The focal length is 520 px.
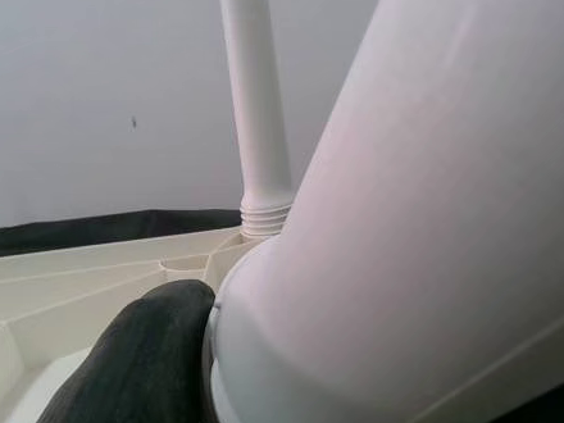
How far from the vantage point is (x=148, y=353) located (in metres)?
0.065

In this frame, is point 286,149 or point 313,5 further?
point 313,5

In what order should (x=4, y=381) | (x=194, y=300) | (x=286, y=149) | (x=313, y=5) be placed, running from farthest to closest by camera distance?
1. (x=313, y=5)
2. (x=286, y=149)
3. (x=4, y=381)
4. (x=194, y=300)

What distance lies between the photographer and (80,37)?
1.876ft

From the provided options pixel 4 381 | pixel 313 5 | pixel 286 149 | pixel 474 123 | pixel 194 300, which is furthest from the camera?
pixel 313 5

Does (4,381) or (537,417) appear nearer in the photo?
(537,417)

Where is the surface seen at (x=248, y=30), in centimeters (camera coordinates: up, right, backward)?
(12.3, -2.3, -35.7)

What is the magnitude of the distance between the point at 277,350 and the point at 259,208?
12.48 inches

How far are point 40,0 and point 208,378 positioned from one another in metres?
0.605

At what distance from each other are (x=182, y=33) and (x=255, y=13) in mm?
228

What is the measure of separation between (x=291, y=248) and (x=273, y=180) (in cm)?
31.9

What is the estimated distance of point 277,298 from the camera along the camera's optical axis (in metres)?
0.061

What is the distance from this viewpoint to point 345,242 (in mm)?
57

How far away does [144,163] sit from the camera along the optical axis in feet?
1.985

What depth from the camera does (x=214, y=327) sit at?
2.96 inches

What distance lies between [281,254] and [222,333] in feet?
0.056

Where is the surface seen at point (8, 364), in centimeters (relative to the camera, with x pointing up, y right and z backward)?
(-9.3, -16.6, -30.9)

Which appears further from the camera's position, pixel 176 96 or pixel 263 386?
pixel 176 96

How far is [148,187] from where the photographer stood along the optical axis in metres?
0.612

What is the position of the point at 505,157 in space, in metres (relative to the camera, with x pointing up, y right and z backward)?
(0.005, 0.020, -0.047)

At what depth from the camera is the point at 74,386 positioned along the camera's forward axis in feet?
0.200

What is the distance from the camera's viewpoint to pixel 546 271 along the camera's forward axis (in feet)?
0.166
